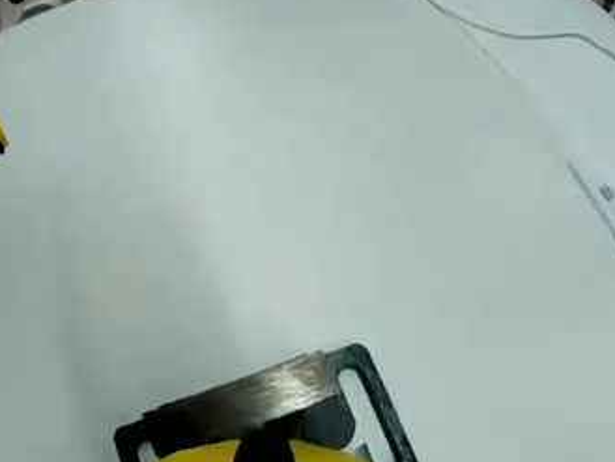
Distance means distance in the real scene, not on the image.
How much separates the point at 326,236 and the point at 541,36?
45.2 centimetres

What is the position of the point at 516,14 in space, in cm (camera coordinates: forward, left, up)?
(45.0, -31.0, 31.1)

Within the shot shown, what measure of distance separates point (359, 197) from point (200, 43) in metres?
0.212

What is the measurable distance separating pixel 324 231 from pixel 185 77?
7.08 inches

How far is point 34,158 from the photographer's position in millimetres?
248

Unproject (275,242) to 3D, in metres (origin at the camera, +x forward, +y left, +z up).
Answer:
(0.229, 0.018, -0.007)

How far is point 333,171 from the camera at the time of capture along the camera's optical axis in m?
0.260

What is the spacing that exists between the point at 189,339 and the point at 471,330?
15.9 cm

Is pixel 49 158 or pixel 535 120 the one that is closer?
pixel 49 158

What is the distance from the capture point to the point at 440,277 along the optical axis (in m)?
0.228

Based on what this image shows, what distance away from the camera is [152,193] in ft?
0.785

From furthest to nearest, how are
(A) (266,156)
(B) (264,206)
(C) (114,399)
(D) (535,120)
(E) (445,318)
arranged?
(D) (535,120) → (A) (266,156) → (B) (264,206) → (E) (445,318) → (C) (114,399)

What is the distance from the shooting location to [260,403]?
0.466 ft

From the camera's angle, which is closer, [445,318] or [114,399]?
[114,399]

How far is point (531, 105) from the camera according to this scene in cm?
33.2

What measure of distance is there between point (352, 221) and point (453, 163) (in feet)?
0.323

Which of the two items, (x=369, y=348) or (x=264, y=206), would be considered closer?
(x=369, y=348)

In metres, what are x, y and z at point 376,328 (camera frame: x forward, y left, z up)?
(0.209, -0.038, -0.052)

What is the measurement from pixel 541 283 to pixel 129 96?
1.105 feet

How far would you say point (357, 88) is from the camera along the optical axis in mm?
308

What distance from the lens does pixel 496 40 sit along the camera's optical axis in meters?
0.391

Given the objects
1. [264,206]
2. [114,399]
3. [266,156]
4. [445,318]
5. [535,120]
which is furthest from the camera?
[535,120]

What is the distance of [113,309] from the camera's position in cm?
19.8
